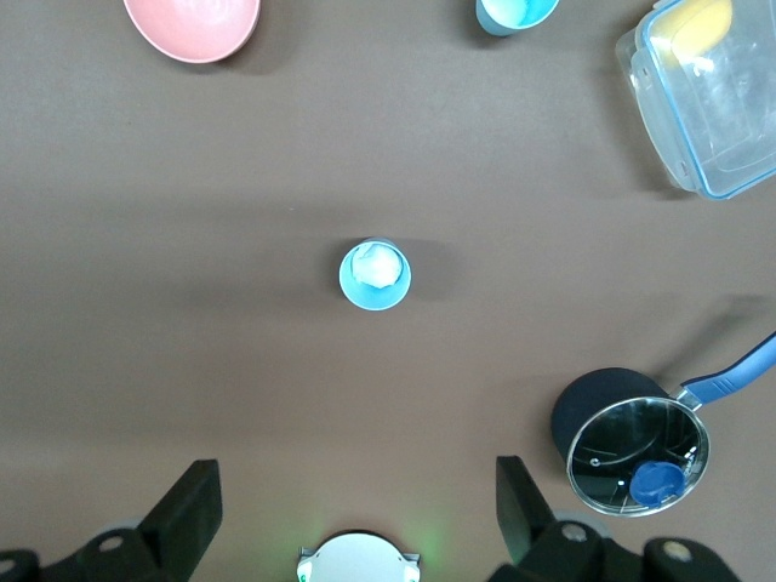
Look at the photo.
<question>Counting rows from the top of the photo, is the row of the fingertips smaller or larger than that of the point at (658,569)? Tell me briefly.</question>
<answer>The row number is smaller for the fingertips.</answer>
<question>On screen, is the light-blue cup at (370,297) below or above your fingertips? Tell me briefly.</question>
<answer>In the image, the light-blue cup at (370,297) is above the fingertips.</answer>
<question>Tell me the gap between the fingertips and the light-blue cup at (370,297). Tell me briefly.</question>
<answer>Approximately 15.7 inches.</answer>
